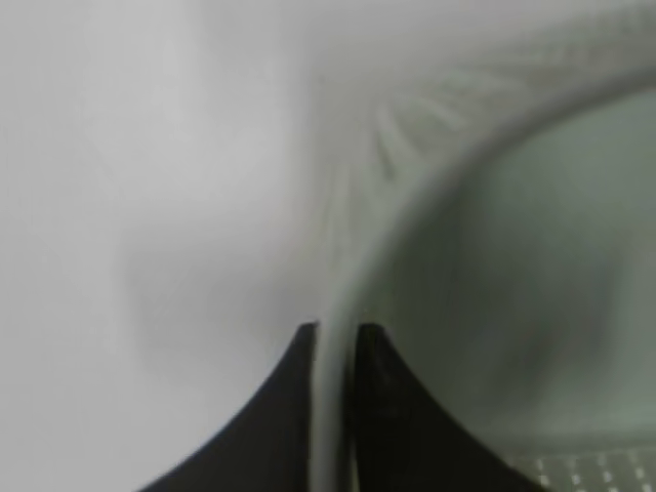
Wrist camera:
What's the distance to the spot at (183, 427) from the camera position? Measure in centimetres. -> about 18.4 cm
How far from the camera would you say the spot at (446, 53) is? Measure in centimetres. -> about 14.0 cm
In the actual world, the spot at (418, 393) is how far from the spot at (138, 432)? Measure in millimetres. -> about 134 mm
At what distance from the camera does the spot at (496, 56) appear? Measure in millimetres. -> about 141 mm
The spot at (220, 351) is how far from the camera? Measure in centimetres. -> about 17.2 cm
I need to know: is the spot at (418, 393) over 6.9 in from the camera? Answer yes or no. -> no
